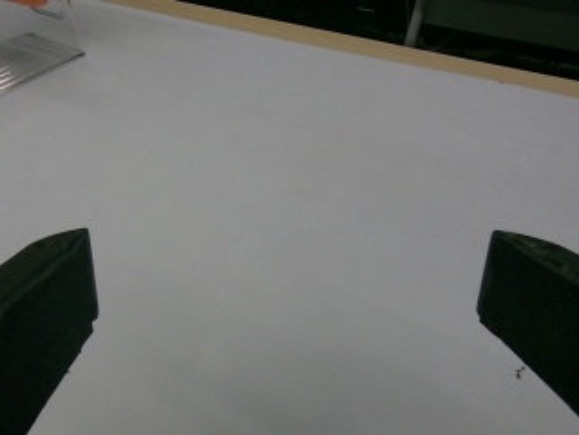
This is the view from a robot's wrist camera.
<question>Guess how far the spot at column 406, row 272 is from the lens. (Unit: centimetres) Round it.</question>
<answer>About 21 cm</answer>
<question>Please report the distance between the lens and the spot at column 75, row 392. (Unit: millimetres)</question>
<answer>About 152 mm</answer>
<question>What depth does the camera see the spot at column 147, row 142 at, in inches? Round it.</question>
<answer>About 11 in</answer>
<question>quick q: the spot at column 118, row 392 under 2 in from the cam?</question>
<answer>No</answer>
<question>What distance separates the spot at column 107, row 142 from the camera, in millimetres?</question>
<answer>About 269 mm</answer>
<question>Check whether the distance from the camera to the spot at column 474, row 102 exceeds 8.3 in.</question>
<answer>Yes</answer>
